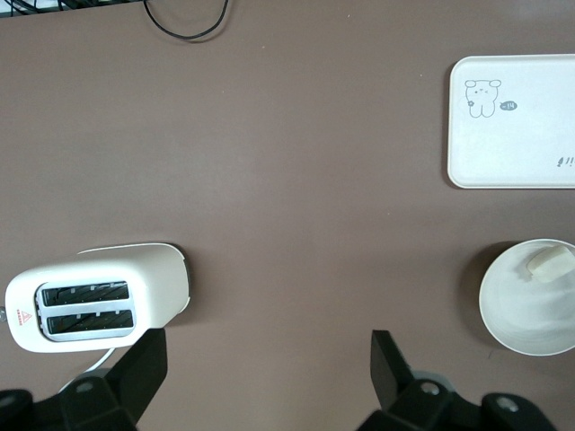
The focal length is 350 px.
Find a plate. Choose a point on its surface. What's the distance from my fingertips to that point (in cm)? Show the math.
Where the fingertips would meet: pixel (268, 350), depth ≈ 16.4 cm
Plate: pixel (527, 313), depth ≈ 61.5 cm
Forward = object depth − fingertip depth = 61.5 − 16.4 = 45.1 cm
Right of the fingertips ≈ 43.4 cm
Down from the fingertips ≈ 10.6 cm
Distance = √(forward² + right² + down²) = √(45.1² + 43.4² + 10.6²) = 63.5 cm
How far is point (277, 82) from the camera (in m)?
0.605
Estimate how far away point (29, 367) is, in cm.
66.3
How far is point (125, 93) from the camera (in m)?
0.617
